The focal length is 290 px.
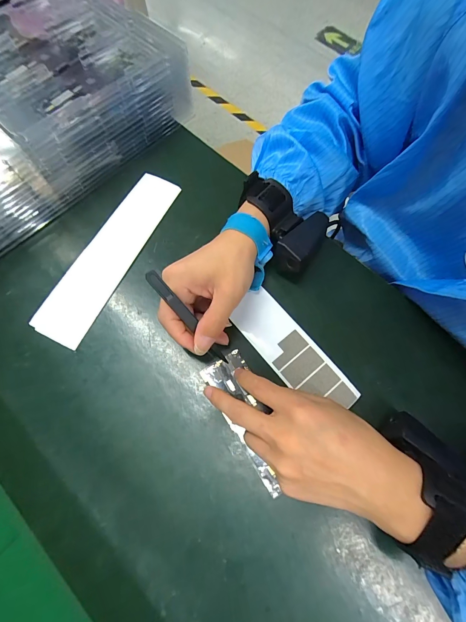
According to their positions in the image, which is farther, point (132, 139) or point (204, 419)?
point (132, 139)

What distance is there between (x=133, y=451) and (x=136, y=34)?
1.493ft

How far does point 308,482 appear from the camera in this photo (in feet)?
0.67

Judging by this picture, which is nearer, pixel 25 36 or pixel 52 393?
pixel 52 393

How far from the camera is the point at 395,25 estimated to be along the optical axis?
22.6 centimetres

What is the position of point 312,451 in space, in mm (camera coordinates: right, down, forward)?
(54, 96, 198)

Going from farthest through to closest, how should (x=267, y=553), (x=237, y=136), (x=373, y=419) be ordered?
(x=237, y=136) → (x=373, y=419) → (x=267, y=553)

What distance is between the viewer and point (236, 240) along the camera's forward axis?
10.35 inches

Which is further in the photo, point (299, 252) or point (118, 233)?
point (118, 233)

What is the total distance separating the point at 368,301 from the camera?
0.31m

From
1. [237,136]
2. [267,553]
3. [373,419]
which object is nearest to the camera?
[267,553]

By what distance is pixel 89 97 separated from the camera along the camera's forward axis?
1.026 feet

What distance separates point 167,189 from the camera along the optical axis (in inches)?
13.73

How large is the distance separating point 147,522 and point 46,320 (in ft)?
0.70

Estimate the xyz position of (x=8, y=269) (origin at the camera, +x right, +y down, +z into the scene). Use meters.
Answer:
(-0.245, -0.046, 0.317)

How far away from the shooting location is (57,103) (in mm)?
311

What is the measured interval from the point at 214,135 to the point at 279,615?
1550 millimetres

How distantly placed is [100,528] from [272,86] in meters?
1.80

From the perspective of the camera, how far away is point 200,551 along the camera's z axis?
0.23 metres

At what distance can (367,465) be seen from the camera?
0.20 meters

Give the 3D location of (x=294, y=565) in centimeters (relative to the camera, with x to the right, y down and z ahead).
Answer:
(5.0, 20.5, 23.3)

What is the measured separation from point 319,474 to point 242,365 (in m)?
0.11

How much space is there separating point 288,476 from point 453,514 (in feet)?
0.33
